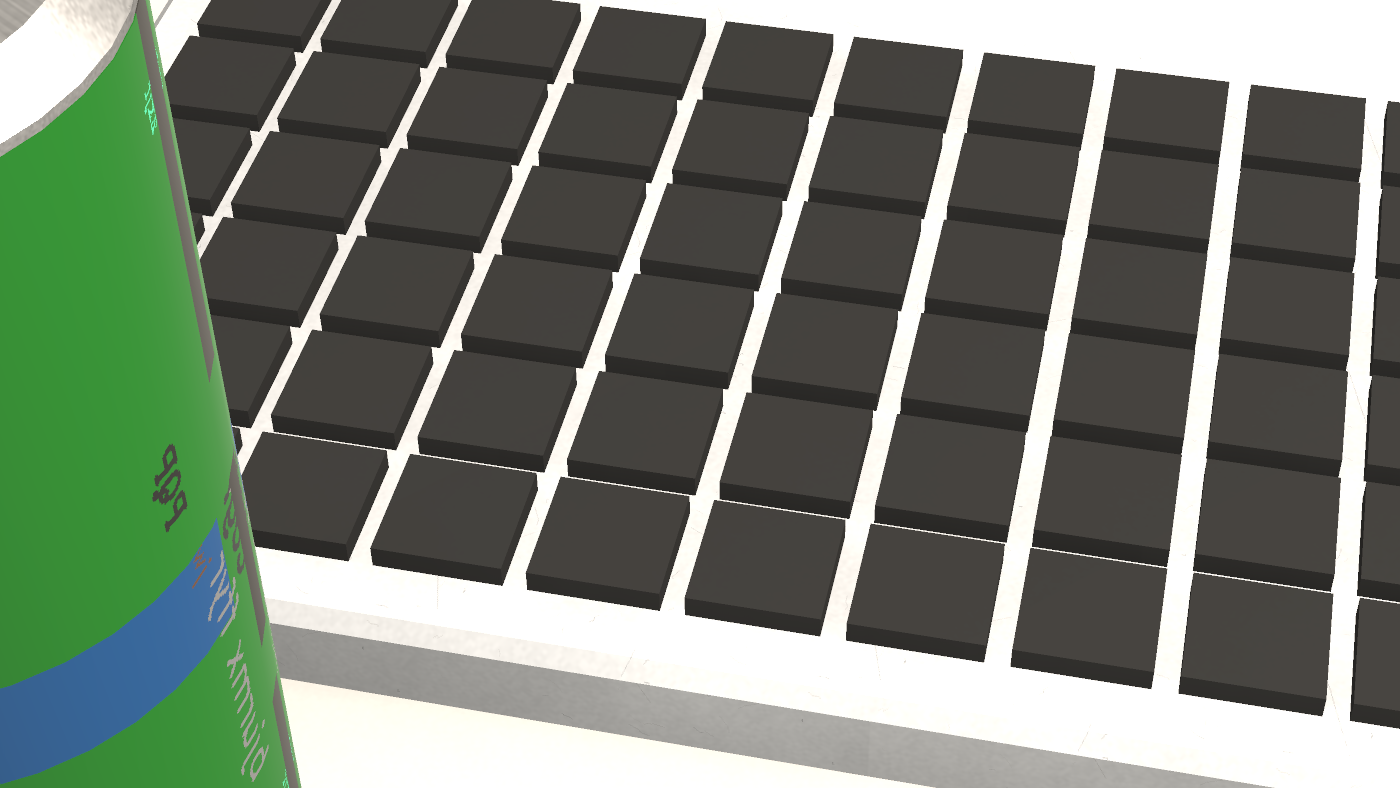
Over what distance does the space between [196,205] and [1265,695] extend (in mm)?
158

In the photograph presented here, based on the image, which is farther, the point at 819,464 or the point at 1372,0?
the point at 1372,0

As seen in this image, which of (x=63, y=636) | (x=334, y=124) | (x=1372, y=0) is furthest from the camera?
(x=1372, y=0)

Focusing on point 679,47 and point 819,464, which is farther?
point 679,47

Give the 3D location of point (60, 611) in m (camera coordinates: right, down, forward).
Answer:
(-0.052, 0.018, 0.213)

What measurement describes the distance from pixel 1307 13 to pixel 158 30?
177 millimetres

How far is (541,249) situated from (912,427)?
59 mm

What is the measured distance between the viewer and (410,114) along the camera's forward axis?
0.374m

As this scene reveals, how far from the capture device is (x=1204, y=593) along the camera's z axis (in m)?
0.303

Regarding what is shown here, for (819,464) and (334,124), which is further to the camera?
(334,124)

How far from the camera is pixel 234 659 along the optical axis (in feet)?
0.782

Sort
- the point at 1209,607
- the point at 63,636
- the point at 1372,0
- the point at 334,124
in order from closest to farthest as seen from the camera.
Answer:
the point at 63,636, the point at 1209,607, the point at 334,124, the point at 1372,0

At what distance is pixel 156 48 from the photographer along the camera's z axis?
20.5 centimetres

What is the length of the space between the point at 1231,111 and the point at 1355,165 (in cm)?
2.2

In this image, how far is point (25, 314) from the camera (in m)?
0.193

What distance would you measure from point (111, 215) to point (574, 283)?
0.148 meters

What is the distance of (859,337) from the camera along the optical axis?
13.17 inches

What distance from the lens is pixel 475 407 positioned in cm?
32.6

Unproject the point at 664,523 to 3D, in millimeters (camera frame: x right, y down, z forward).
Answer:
(-4, 15, 312)

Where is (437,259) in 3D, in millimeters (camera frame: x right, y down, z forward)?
(-35, -18, 347)

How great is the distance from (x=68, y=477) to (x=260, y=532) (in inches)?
4.22

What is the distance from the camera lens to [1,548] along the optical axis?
20.5cm

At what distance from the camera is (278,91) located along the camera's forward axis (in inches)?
14.84
